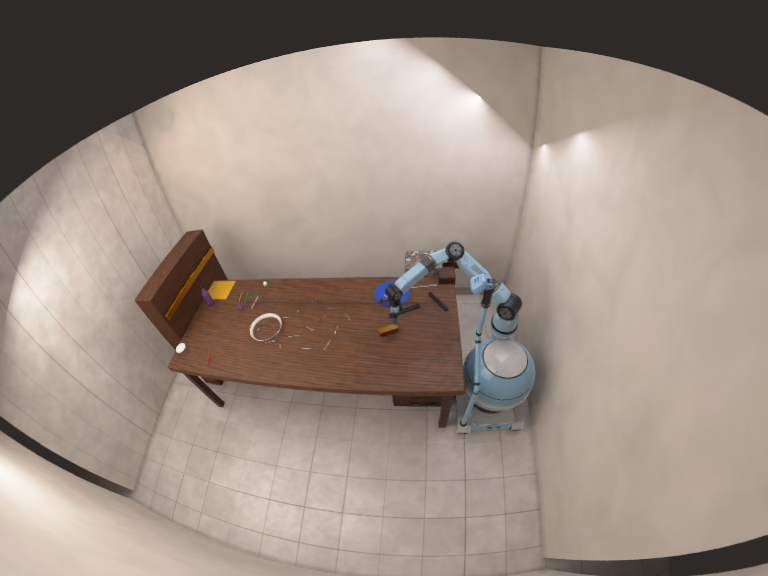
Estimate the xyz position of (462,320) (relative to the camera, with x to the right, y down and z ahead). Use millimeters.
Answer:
(797, 330, 3035)

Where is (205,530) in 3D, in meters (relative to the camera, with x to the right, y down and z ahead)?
(-1.453, 1.974, 1.639)

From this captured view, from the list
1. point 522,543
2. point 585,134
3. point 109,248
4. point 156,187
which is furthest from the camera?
point 156,187

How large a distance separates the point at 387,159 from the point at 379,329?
4.372 feet

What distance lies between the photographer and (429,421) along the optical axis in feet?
7.606

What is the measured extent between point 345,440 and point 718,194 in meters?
2.675

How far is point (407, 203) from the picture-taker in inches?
101.54

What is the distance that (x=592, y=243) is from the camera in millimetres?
1373

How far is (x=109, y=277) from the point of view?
6.310 ft

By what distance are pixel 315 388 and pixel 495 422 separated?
1.339 m

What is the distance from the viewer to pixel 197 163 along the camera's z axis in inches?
92.54

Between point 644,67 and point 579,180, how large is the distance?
820mm

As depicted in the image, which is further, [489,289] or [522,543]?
[522,543]

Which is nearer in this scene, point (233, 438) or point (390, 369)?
point (390, 369)

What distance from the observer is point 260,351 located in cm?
201.6

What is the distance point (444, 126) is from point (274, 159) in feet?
4.659

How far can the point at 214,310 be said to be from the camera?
2347 millimetres

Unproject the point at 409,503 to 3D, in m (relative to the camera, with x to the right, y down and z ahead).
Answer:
(0.186, 1.570, 1.849)

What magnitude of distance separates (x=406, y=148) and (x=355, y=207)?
70.9 centimetres

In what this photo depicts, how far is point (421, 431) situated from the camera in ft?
7.424

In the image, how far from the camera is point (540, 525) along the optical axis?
156.2 centimetres

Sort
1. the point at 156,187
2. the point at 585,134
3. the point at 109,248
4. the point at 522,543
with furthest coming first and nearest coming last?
1. the point at 156,187
2. the point at 109,248
3. the point at 522,543
4. the point at 585,134

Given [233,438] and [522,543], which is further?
[233,438]
